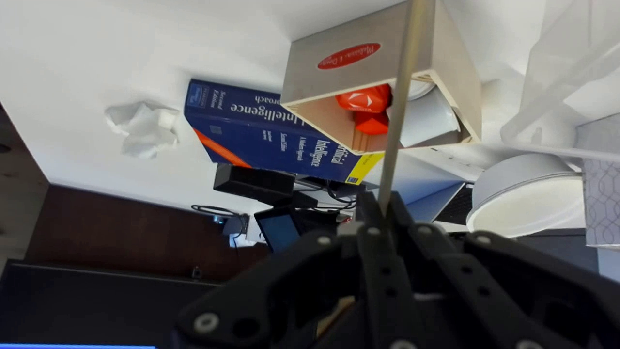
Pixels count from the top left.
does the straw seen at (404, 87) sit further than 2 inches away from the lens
yes
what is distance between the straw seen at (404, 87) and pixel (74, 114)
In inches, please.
about 24.4 inches
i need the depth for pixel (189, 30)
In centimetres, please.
about 32.5 centimetres
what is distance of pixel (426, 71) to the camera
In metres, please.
about 0.229 metres
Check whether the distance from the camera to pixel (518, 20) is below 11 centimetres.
no
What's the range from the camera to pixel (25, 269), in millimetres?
about 1222 millimetres
